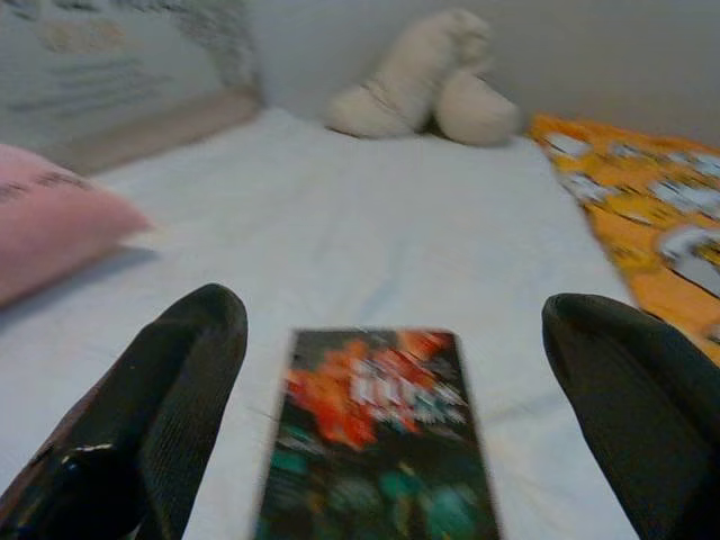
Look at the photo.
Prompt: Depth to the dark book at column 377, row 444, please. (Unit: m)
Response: The picture puts the dark book at column 377, row 444 at a depth of 0.282 m.

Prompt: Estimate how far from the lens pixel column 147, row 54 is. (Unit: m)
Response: Measured from the camera, pixel column 147, row 54 is 0.866 m away.

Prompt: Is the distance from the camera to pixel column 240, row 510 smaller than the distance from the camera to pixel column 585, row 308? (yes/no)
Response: no

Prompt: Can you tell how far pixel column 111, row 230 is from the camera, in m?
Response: Pixel column 111, row 230 has a depth from the camera of 0.460 m.

